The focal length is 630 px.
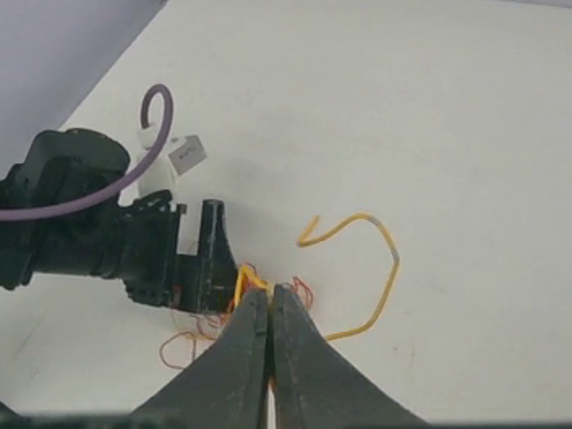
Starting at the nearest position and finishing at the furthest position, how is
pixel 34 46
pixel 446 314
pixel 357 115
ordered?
pixel 446 314
pixel 357 115
pixel 34 46

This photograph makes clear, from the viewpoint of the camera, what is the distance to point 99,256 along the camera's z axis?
1.691 ft

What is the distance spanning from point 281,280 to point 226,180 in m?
0.166

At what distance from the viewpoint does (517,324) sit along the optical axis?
0.557 m

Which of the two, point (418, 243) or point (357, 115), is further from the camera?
point (357, 115)

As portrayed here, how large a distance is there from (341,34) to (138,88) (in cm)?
30.1

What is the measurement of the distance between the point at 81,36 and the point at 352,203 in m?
0.574

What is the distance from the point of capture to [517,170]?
0.647 m

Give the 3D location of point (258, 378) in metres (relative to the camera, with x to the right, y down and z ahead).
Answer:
(-0.004, 0.023, 0.090)

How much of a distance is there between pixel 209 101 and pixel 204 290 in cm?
37.2

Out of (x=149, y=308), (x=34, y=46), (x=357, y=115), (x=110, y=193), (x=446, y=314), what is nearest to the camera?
(x=110, y=193)

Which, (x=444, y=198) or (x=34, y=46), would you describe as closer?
(x=444, y=198)

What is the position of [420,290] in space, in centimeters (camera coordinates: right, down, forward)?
(12.8, 7.3, 60.3)

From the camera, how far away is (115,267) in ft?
1.738

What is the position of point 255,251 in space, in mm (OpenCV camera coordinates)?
(-33, 41, 686)

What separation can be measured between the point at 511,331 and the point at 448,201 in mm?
153

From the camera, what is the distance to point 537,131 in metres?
0.667

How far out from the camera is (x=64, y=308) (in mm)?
720

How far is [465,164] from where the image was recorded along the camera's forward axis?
669 millimetres

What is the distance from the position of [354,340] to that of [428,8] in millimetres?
466

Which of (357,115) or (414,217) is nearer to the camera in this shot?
(414,217)

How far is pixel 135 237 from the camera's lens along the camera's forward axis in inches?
20.98

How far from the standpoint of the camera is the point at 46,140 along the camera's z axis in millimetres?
469
